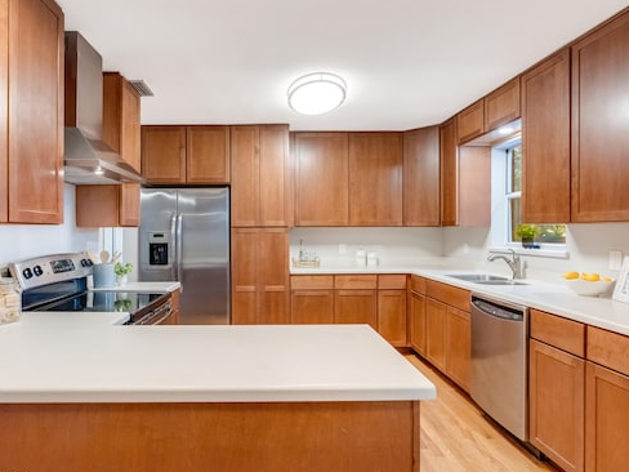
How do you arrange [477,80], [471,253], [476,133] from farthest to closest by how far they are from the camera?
[471,253]
[476,133]
[477,80]

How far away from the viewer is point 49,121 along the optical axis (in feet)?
5.48

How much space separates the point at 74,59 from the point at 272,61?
107 cm

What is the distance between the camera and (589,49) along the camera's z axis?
84.0 inches

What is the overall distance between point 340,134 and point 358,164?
37cm

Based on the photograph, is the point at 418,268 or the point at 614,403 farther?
the point at 418,268

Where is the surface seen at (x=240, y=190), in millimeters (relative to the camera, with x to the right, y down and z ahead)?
(-731, -451, 3816)

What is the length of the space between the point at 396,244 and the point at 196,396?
379cm

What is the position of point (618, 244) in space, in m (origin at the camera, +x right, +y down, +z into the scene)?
(1.74, 0.05, 2.34)

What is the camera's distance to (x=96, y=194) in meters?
2.57

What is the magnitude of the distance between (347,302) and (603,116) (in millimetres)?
2508

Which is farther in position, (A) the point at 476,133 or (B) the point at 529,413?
(A) the point at 476,133

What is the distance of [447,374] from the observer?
129 inches

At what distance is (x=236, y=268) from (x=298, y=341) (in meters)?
2.55

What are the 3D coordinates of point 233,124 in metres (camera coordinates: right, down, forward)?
(-0.79, -1.09, 3.79)

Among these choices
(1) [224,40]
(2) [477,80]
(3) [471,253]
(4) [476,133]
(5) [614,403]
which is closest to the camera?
(5) [614,403]

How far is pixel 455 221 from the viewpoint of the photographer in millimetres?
3737

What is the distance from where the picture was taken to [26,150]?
1513 mm

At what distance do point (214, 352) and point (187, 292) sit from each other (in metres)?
2.68

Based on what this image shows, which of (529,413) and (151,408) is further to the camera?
(529,413)

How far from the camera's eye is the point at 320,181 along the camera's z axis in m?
4.15

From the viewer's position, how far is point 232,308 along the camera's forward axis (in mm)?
3786

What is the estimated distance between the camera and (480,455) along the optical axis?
2274 millimetres
